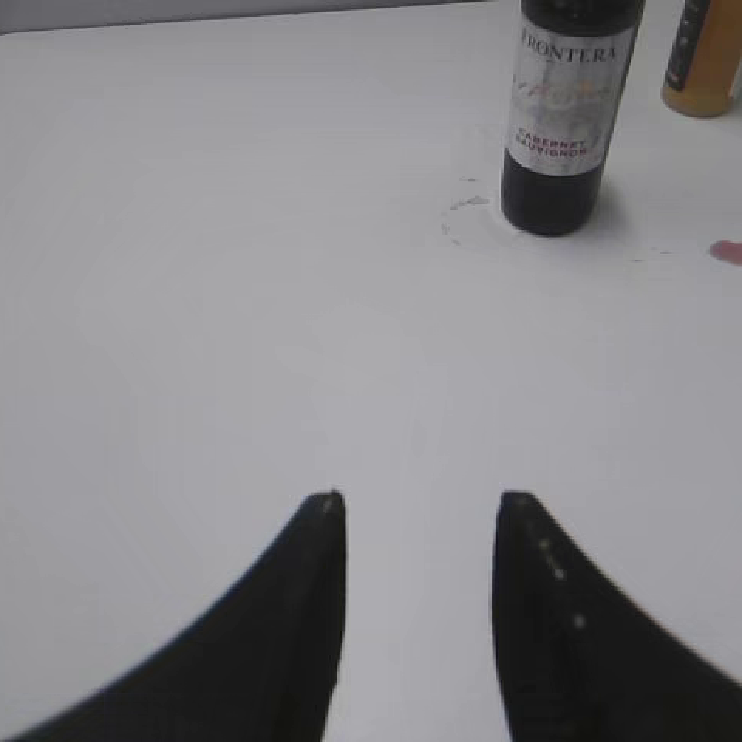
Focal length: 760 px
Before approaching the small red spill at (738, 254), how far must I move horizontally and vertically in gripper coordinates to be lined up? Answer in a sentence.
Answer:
To center the small red spill at (738, 254) on the tool axis, the gripper moves 19.0 centimeters right and 3.1 centimeters down.
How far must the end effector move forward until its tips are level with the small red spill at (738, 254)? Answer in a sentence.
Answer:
Along where the gripper points, the separation between its tips and the small red spill at (738, 254) is 33.7 centimeters.
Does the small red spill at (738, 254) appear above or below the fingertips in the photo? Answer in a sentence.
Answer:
The small red spill at (738, 254) appears above the fingertips in the photo.
